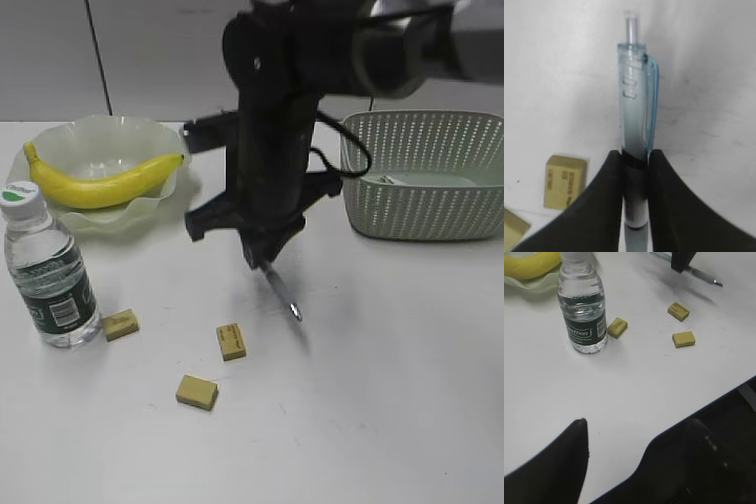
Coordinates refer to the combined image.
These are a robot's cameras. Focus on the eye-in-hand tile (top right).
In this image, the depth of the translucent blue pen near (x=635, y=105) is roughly 10.0 centimetres.
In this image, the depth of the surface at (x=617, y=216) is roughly 9.1 centimetres.
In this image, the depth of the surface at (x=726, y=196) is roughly 18.7 centimetres.
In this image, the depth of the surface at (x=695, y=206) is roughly 7.6 centimetres.
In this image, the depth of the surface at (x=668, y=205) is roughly 7.6 centimetres.
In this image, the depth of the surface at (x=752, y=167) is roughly 17.7 centimetres.
